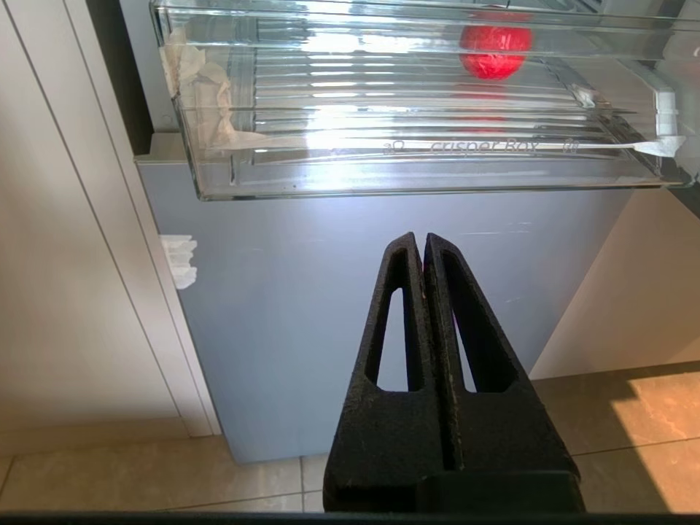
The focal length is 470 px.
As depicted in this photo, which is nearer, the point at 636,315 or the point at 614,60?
the point at 614,60

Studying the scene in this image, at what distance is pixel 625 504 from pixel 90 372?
113.0 cm

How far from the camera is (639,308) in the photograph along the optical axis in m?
0.939

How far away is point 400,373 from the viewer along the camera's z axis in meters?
0.793

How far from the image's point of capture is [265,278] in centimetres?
63.8

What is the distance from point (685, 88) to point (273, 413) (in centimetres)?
79.8

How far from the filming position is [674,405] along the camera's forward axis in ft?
3.832

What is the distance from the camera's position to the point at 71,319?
2.538 feet

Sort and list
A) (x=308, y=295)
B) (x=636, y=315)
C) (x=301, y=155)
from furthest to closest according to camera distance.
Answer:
1. (x=636, y=315)
2. (x=308, y=295)
3. (x=301, y=155)

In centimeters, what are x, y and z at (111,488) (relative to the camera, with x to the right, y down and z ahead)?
(-50.4, 47.9, 103.5)

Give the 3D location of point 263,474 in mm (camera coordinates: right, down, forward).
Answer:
(-188, 462, 1047)

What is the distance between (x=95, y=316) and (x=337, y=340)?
15.24 inches

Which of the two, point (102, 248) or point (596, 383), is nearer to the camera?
point (102, 248)

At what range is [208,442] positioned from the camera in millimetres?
1100

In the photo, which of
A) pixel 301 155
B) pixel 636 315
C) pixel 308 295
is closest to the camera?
pixel 301 155

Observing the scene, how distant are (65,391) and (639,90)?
103.7cm

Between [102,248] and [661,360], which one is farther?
[661,360]

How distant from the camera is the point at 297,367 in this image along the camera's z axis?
31.38 inches

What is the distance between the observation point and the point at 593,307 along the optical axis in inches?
35.89

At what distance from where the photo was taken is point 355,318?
0.720m

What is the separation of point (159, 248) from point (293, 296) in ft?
0.666

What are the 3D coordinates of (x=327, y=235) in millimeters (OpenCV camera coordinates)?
(-27, -35, 596)

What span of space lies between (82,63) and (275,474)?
868mm
